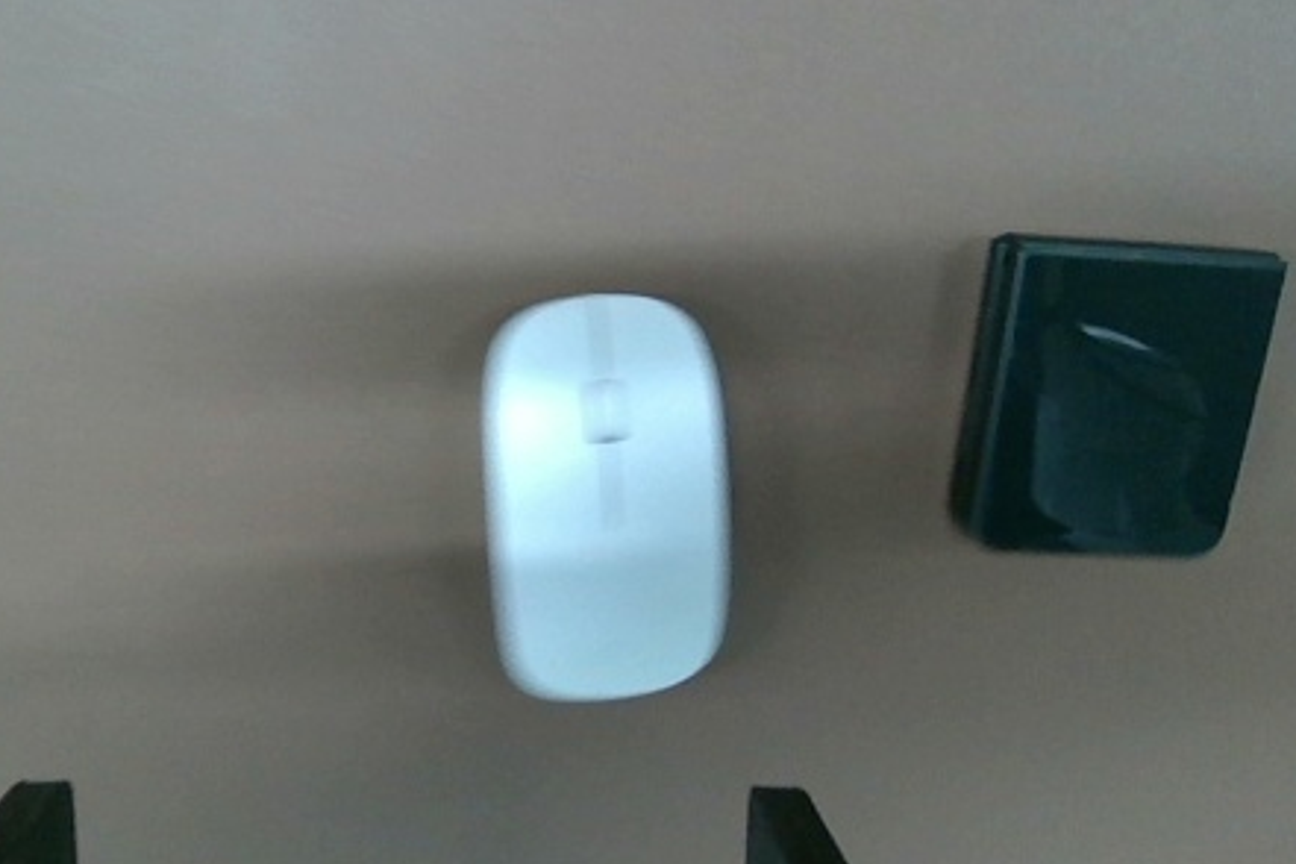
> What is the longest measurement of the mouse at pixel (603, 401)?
11.1 cm.
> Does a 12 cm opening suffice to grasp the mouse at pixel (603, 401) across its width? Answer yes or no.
Yes.
